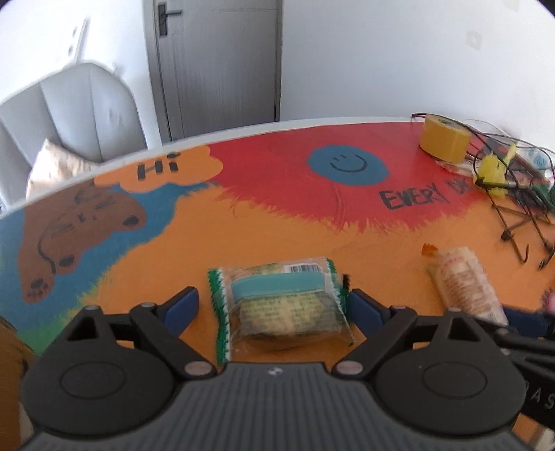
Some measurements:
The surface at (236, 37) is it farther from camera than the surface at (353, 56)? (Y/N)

Y

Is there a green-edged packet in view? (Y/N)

Y

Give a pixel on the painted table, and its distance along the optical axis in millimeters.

(278, 239), 197 millimeters

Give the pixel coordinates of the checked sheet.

no checked sheet in view

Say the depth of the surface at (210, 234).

200 millimeters

